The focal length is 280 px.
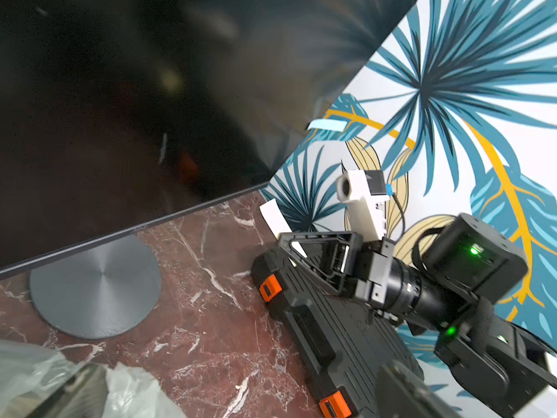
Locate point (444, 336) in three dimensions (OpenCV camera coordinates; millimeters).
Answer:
(169, 124, 320)

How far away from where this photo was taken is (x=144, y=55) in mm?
176

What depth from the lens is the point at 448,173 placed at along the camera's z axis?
25.37 inches

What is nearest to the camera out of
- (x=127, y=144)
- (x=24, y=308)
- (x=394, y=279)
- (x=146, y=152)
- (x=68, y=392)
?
(x=68, y=392)

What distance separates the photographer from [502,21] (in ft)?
1.893

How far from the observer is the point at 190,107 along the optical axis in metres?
0.246

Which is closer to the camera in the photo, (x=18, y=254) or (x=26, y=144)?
(x=26, y=144)

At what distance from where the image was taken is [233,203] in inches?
31.03

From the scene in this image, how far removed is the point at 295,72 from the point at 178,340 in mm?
424

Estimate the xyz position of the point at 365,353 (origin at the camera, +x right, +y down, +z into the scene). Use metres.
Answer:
(0.170, 0.275, 0.601)

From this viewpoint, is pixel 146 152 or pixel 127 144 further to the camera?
pixel 146 152

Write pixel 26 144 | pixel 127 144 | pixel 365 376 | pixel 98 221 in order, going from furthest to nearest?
pixel 365 376, pixel 98 221, pixel 127 144, pixel 26 144

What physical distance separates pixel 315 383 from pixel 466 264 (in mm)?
365

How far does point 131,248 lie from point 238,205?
347mm

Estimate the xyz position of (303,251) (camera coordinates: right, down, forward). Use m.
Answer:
(0.026, 0.044, 0.324)

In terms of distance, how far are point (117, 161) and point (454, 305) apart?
1.193 ft

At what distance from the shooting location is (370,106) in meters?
0.741

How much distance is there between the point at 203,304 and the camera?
535 mm

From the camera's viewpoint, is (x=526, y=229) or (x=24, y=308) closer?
(x=24, y=308)

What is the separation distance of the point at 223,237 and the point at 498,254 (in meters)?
0.515

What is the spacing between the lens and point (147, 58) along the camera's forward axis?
17.8cm

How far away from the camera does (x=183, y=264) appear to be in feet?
1.849

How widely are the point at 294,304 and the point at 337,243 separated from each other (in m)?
0.296
